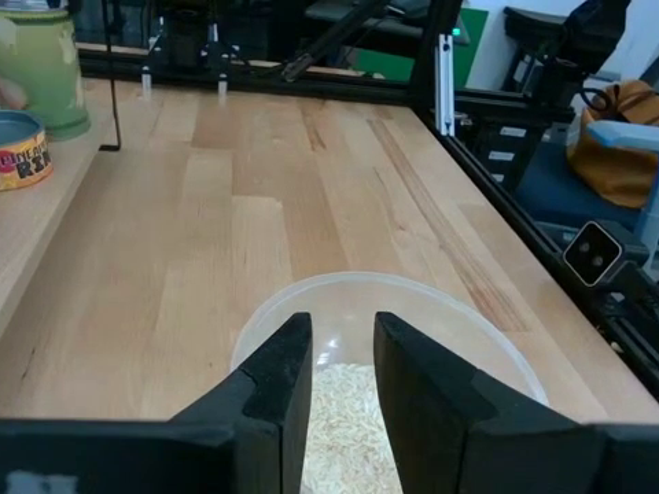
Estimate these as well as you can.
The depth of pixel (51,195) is 29.3 cm.
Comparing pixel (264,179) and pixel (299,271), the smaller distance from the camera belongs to pixel (299,271).
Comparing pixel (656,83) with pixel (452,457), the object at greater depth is pixel (656,83).
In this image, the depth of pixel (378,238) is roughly 40.4 cm.
